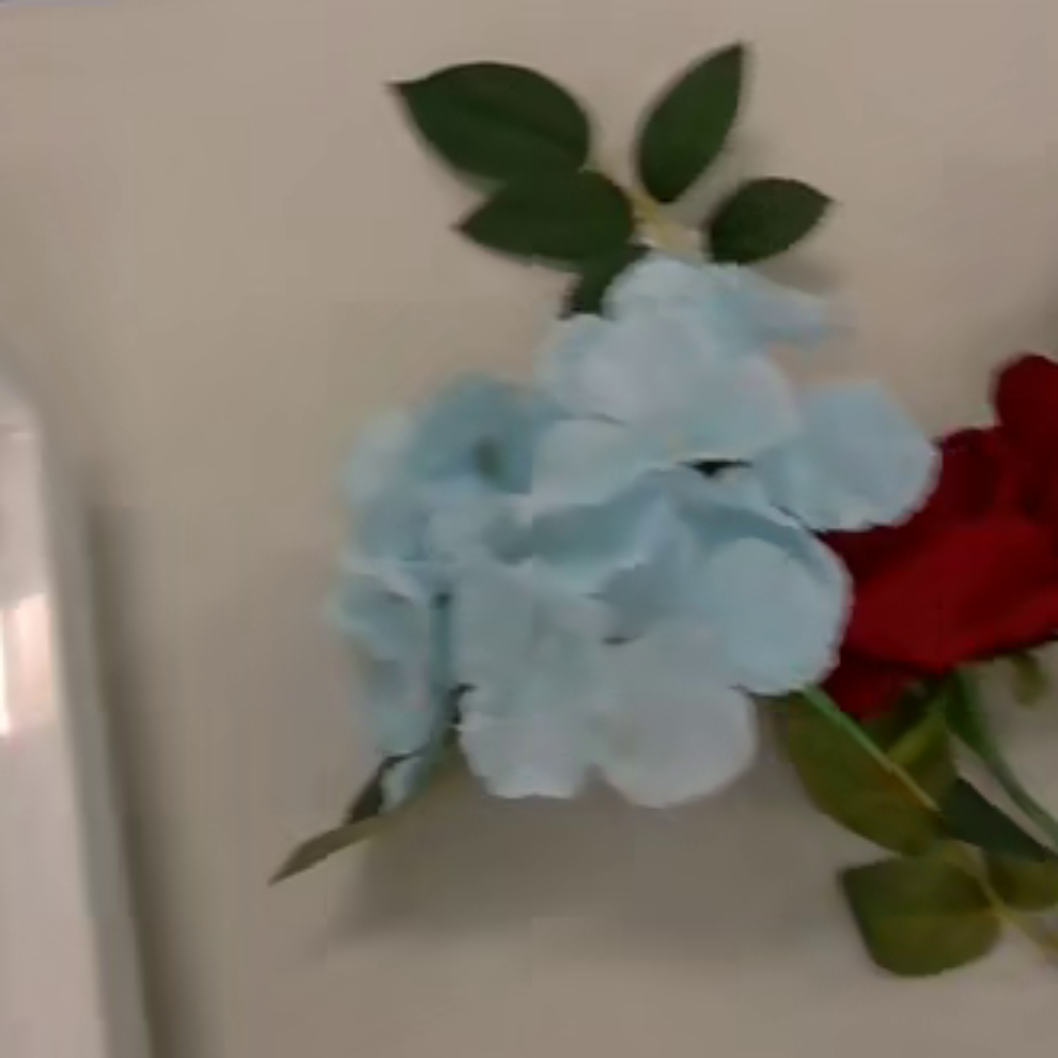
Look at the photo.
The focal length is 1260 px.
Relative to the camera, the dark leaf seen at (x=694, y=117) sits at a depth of 432 mm.
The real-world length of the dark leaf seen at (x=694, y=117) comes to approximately 56 mm.
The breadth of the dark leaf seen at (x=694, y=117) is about 28 mm.
